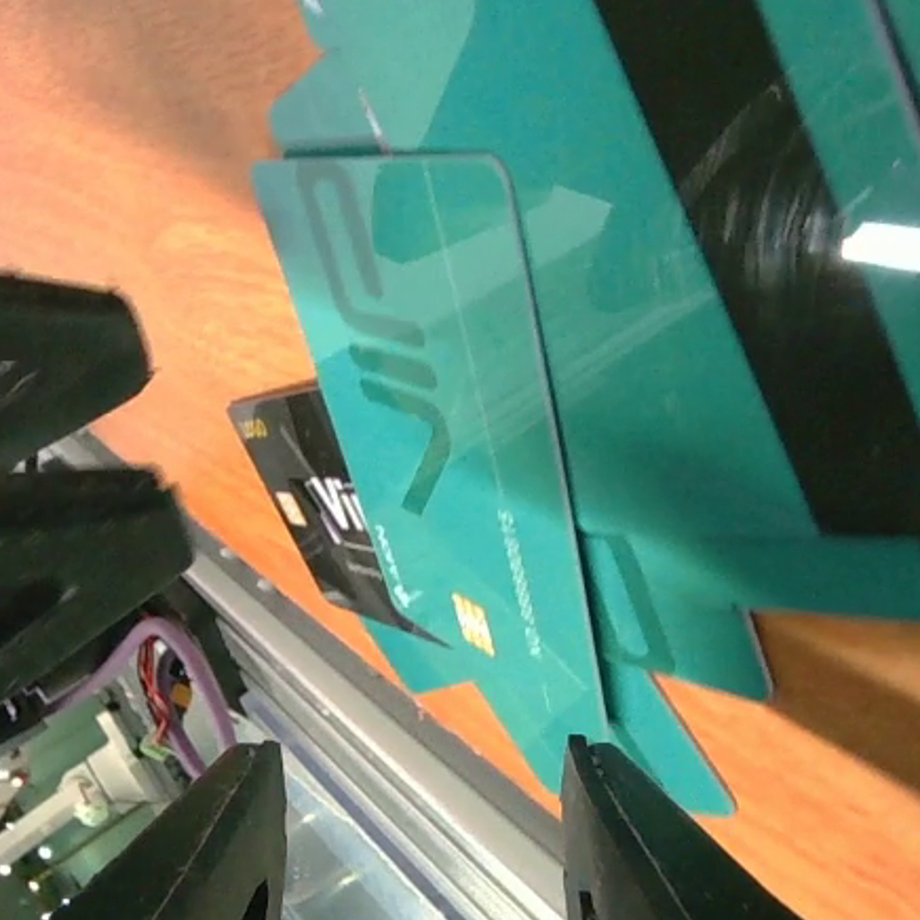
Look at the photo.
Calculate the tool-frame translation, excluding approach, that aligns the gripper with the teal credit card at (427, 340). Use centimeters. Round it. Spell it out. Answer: right by zero centimetres and up by four centimetres
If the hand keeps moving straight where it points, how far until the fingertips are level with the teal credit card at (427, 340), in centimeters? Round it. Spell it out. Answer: four centimetres
